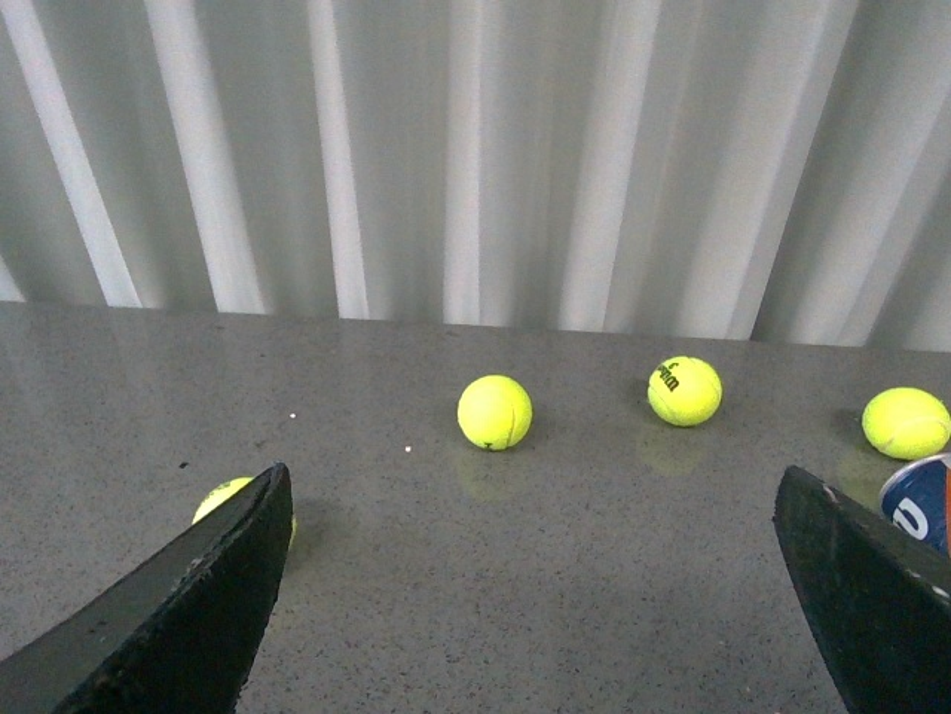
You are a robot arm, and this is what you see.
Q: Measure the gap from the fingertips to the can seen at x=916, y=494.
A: Roughly 41.2 cm.
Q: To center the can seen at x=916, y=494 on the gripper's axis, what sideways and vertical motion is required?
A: Right: 28.6 cm and down: 20.1 cm.
